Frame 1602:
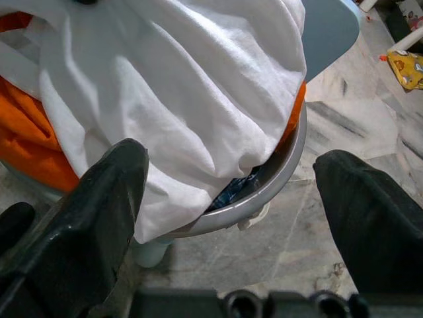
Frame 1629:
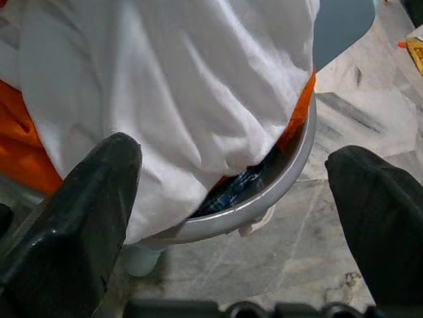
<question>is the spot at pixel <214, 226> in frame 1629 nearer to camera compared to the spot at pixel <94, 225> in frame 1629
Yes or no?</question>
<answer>no</answer>
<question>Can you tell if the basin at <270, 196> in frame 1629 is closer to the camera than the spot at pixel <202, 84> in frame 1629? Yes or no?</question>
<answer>no</answer>
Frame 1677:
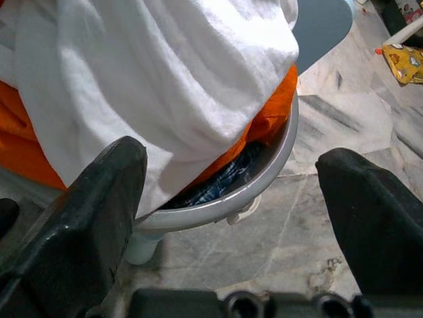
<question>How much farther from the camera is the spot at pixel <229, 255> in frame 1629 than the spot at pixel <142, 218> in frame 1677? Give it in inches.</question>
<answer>24.9 inches</answer>
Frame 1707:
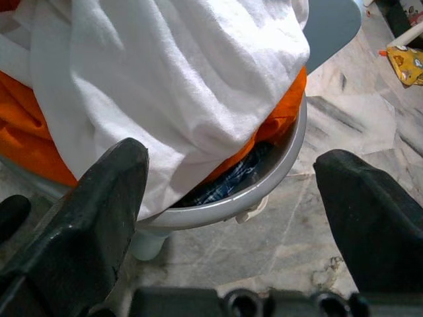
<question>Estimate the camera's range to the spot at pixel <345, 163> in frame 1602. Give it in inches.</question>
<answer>about 3.4 inches</answer>
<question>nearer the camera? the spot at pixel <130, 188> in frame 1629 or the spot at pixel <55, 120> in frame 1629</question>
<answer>the spot at pixel <130, 188> in frame 1629</answer>
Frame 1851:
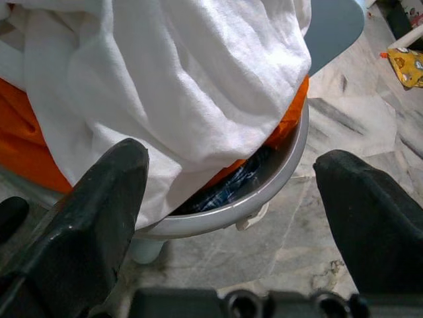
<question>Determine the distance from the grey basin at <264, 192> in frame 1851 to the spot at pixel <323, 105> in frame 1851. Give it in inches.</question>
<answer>about 42.7 inches</answer>
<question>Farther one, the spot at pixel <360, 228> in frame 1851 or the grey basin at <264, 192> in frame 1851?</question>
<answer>the grey basin at <264, 192> in frame 1851</answer>
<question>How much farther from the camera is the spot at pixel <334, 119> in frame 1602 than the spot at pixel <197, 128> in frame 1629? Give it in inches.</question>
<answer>41.1 inches</answer>
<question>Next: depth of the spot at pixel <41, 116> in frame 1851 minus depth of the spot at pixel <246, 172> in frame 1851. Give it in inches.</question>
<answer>about -5.4 inches</answer>
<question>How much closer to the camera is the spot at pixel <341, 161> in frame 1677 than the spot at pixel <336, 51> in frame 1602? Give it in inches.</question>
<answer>11.5 inches</answer>
